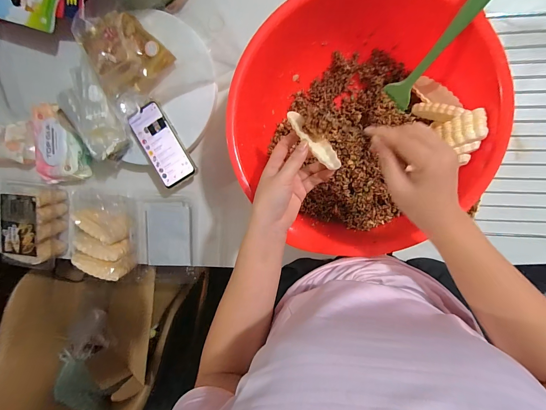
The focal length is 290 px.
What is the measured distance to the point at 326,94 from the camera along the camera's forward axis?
553mm

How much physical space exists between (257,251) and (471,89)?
0.401m

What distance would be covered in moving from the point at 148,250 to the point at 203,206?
0.159m

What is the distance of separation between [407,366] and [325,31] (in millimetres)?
501

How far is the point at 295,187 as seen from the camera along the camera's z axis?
402 millimetres

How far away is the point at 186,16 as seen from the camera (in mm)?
611

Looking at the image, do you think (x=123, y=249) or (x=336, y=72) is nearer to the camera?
(x=336, y=72)

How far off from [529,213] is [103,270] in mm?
936

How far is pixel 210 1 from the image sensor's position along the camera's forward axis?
1.968 feet

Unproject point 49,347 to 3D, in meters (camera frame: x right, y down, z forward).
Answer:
(-0.677, 0.435, 0.893)

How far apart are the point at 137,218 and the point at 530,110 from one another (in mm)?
900

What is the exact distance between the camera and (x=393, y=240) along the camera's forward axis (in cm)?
45.5

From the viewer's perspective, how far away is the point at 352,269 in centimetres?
41.2

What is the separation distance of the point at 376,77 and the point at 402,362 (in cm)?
47.9

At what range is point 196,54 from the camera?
573mm

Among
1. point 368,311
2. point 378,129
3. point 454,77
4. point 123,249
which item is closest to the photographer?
point 368,311

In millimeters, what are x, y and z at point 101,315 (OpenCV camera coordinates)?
(-491, 319, 842)

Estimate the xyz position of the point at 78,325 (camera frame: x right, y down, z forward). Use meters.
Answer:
(-0.614, 0.382, 0.926)

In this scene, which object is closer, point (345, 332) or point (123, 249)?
point (345, 332)

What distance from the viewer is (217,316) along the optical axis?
1.290 ft

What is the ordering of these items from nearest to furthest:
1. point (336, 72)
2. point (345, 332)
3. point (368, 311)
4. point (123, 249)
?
point (345, 332), point (368, 311), point (336, 72), point (123, 249)

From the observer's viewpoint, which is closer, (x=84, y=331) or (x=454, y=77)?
(x=454, y=77)

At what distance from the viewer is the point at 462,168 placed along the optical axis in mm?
423
